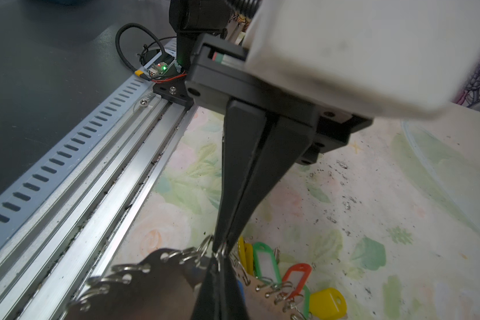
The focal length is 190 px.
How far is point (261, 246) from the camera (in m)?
0.202
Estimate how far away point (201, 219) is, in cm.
21.3
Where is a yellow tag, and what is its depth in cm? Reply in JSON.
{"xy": [327, 301], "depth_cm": 18.2}
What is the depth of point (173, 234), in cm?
20.0
